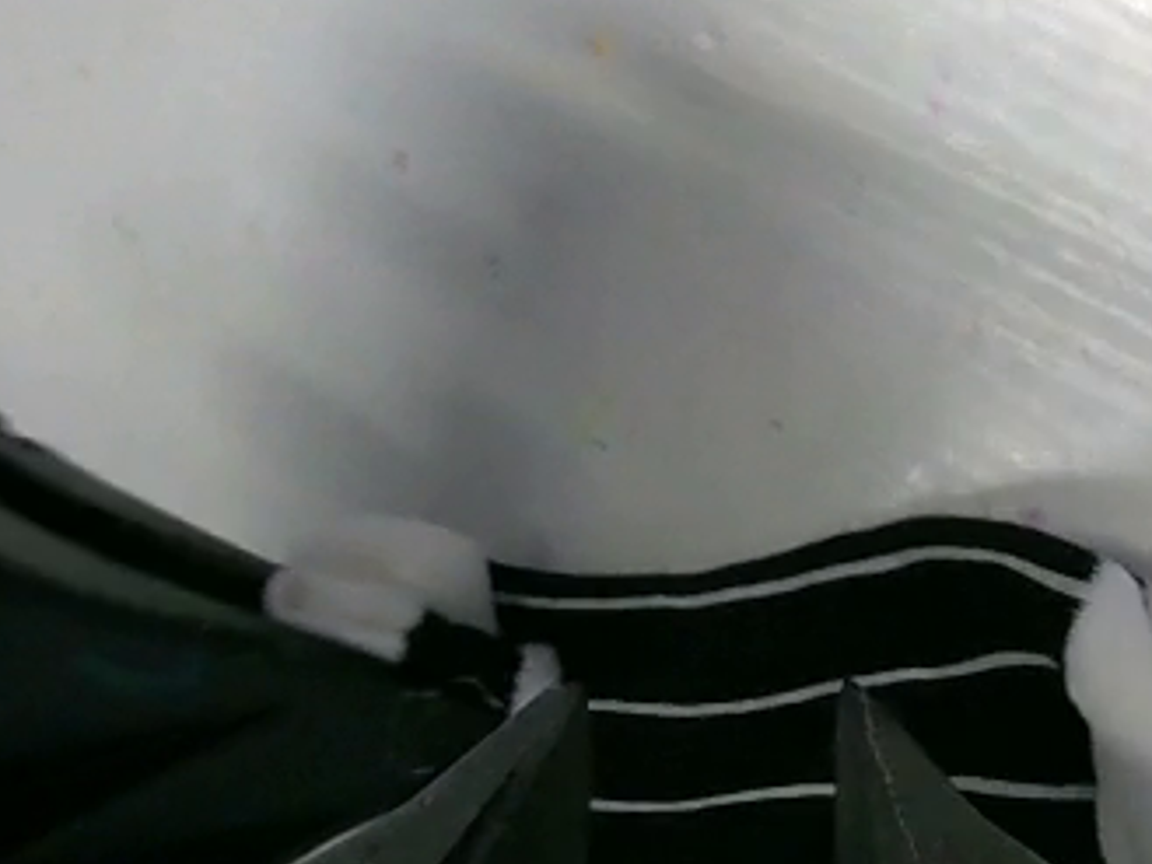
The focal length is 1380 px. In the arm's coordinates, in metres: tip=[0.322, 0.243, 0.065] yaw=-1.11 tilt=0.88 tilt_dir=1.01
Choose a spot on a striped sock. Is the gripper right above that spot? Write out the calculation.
Striped sock: pixel (765, 648)
Going straight down, the gripper lands at: (920, 638)
Offset right in the picture ≈ -0.026 m
Offset up in the picture ≈ -0.005 m
Picture right, in the arm's axes = (cos(yaw), sin(yaw)) = (cos(-1.11), sin(-1.11)) = (0.445, -0.896)
Picture up, in the arm's axes = (-sin(yaw), cos(yaw)) = (0.896, 0.445)
Move = offset right × picture right + offset up × picture up = -0.026 × (0.445, -0.896) + (-0.005) × (0.896, 0.445) = (-0.016, 0.021) m
Target = tip + move = (0.322, 0.243) + (-0.016, 0.021) = (0.306, 0.264) m
Length of the move = √((-0.016)² + 0.021²) = 0.026 m
Lined up (within 0.02 m)? 0.026 ≥ 0.02, so no
